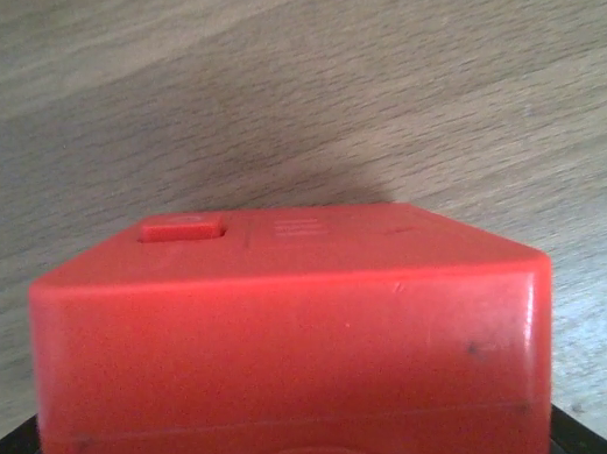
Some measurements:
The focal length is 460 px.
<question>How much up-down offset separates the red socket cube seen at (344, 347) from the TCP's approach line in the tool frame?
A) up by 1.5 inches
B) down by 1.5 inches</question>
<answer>A)</answer>
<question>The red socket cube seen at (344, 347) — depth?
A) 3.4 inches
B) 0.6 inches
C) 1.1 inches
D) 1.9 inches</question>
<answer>D)</answer>
